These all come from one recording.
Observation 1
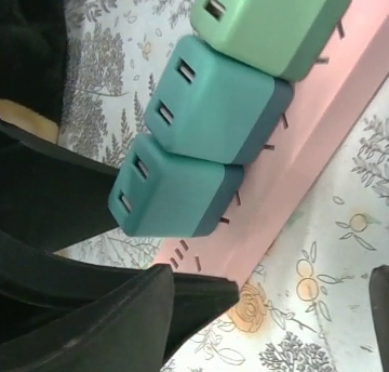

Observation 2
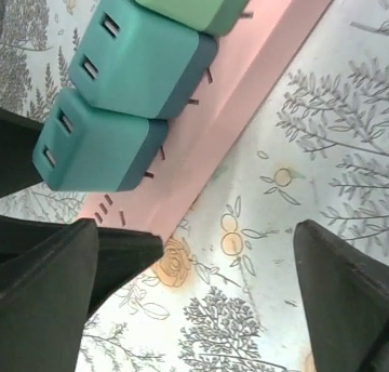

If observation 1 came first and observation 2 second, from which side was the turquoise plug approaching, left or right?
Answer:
Right
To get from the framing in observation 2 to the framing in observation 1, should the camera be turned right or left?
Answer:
Left
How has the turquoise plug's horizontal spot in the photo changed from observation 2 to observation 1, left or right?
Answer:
Right
